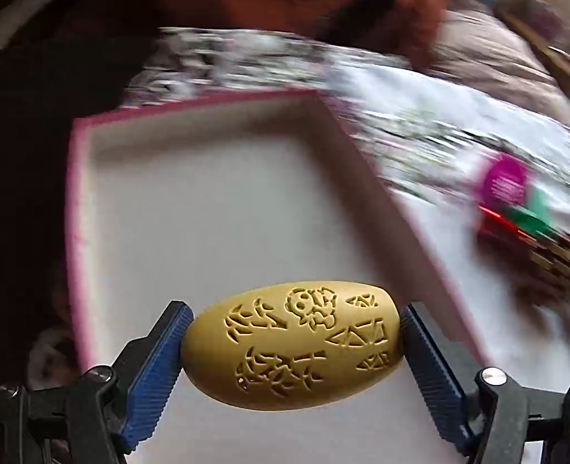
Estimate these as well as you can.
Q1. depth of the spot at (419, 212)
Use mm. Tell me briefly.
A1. About 255 mm.

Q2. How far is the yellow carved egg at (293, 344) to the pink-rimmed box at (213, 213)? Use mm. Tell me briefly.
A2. approx 139 mm

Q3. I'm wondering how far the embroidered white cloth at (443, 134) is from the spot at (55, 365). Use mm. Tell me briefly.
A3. Around 388 mm, point to point.

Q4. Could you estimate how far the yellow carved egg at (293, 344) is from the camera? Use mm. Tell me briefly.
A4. Approximately 94 mm.

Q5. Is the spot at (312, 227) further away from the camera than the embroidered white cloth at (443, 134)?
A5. no

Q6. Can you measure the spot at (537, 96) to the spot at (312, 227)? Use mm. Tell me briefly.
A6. Roughly 618 mm.

